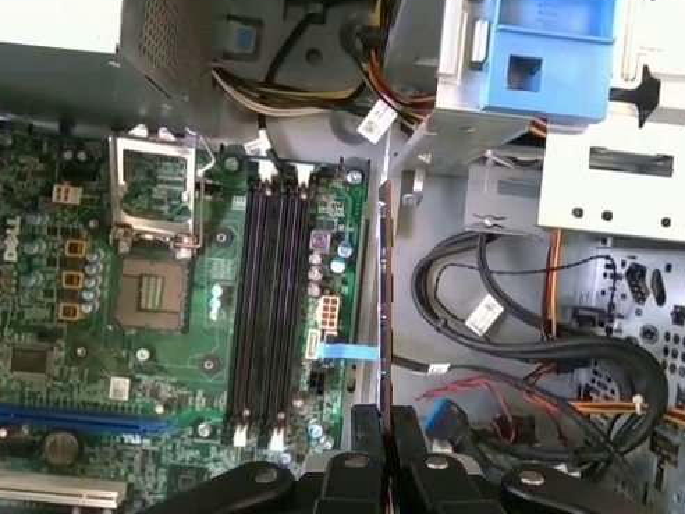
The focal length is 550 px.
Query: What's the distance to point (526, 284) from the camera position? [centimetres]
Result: 34.0 cm
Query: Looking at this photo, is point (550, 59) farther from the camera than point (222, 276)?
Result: No
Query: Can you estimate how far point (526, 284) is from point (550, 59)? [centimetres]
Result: 19.4 cm
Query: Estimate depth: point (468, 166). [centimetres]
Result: 28.9 cm
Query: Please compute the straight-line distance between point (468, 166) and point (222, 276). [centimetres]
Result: 15.4 cm
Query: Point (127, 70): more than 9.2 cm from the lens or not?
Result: Yes
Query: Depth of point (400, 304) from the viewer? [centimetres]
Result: 34.2 cm
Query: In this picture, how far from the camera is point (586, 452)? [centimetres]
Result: 24.7 cm
